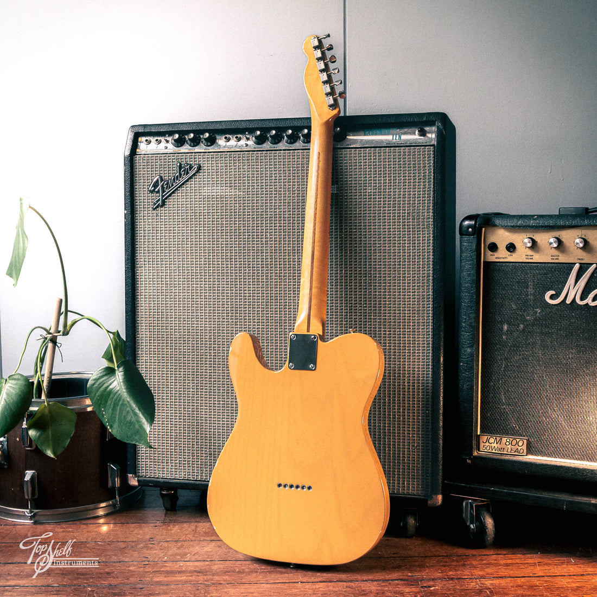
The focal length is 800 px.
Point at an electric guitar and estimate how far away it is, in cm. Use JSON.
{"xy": [304, 404], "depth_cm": 146.6}
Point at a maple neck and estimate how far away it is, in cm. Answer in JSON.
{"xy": [318, 185], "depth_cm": 155.7}
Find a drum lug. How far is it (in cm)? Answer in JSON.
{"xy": [30, 490], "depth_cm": 162.9}
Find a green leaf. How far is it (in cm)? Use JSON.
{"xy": [123, 401], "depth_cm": 148.7}
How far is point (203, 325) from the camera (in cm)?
167.0
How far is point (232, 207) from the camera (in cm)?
166.1
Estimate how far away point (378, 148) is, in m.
1.597
